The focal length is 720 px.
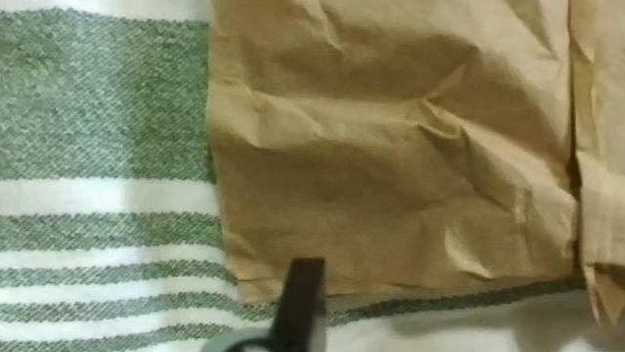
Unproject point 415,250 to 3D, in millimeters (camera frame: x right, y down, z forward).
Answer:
(34, 25, 235)

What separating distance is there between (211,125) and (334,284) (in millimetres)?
68

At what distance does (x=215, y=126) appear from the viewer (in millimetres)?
238

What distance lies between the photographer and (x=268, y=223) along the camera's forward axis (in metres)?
0.25

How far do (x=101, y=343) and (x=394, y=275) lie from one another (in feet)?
0.34

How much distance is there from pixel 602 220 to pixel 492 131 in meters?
0.04

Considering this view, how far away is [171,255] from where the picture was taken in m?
0.26

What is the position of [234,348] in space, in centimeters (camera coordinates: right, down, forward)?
(-1.2, 2.8, 11.7)

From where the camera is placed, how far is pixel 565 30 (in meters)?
0.23

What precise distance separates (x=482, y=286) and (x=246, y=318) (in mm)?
89

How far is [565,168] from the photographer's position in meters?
0.22

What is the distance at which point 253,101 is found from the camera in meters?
0.24

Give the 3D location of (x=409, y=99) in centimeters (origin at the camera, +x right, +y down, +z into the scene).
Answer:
(3.2, -2.5, 23.4)

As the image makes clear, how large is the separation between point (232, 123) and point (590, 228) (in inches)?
4.63

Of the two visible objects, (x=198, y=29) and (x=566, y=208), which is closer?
(x=566, y=208)

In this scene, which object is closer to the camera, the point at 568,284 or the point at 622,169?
the point at 622,169

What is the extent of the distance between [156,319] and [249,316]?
3.2 cm

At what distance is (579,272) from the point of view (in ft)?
0.72

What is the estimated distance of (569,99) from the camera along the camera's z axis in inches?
8.84

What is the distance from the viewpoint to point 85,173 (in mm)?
254
